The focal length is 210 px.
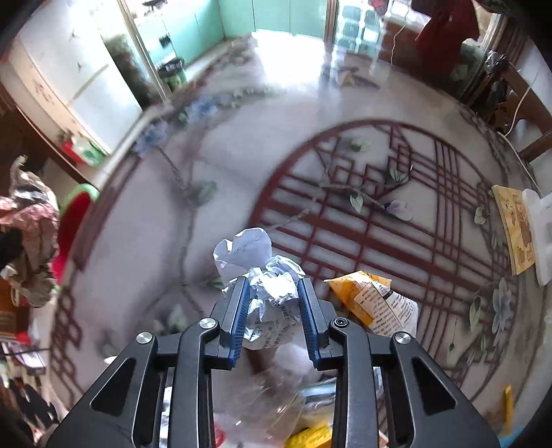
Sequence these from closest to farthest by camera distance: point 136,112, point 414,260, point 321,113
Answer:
1. point 414,260
2. point 321,113
3. point 136,112

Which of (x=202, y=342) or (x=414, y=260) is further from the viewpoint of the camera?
(x=414, y=260)

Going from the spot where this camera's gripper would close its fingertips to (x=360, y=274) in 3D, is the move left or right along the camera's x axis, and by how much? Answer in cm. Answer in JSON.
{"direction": "right", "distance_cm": 7.1}

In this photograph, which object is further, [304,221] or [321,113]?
[321,113]

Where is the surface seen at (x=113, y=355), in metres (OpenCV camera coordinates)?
(-0.187, 0.152, 0.158)

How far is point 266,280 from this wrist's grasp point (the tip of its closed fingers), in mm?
13

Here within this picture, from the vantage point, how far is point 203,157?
234 millimetres

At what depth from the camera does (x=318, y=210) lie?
0.674 ft

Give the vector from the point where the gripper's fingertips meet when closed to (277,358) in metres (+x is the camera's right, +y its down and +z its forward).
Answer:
(0.003, 0.081, 0.031)

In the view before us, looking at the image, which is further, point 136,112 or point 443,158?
point 136,112

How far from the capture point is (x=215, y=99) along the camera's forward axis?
0.897 feet

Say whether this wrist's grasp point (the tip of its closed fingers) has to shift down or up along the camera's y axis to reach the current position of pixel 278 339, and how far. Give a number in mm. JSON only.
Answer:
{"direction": "down", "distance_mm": 35}

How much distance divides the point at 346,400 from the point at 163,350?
0.067m

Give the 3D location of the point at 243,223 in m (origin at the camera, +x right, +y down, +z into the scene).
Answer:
(-0.028, -0.002, 0.204)

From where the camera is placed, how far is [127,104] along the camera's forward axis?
3.919 ft

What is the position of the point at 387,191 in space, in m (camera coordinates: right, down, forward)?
(0.127, -0.038, 0.210)

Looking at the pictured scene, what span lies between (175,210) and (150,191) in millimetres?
51

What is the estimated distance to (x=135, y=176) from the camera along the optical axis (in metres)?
0.234

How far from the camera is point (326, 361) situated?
6.7cm

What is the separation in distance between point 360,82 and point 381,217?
0.254 metres

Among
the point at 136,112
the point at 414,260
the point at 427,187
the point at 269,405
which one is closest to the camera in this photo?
the point at 269,405

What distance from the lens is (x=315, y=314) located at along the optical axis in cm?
8.8

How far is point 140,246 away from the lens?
0.660ft

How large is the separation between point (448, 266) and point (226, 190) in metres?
0.267

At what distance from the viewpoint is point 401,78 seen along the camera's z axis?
295 millimetres

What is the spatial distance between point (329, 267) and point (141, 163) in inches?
10.57
